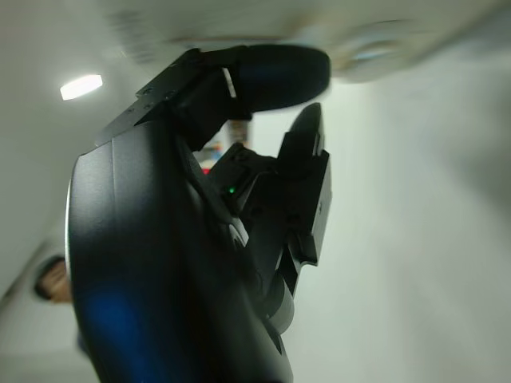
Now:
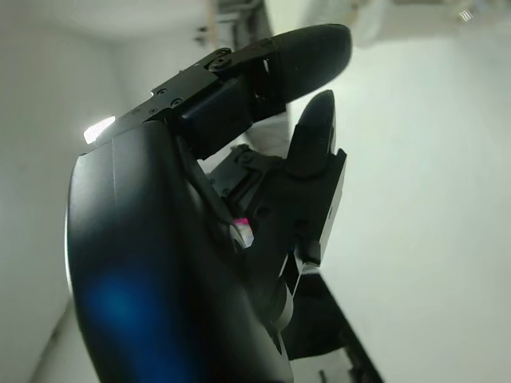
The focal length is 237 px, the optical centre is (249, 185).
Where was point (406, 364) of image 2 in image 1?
out of view
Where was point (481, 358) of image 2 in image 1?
out of view
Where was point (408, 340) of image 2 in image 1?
out of view
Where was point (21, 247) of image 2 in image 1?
out of view
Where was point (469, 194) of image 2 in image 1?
[346, 288]
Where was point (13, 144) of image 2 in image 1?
out of view
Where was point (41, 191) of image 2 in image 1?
out of view
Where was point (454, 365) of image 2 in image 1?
out of view
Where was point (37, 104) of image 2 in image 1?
out of view
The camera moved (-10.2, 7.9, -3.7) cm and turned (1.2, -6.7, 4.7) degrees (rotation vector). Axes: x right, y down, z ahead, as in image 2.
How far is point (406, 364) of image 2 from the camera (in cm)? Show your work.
Match in image 1: out of view, so can't triangulate
Depth by eye ≈ 39.1 cm
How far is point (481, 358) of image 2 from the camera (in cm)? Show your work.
Match in image 1: out of view, so can't triangulate
Depth by eye ≈ 24.9 cm
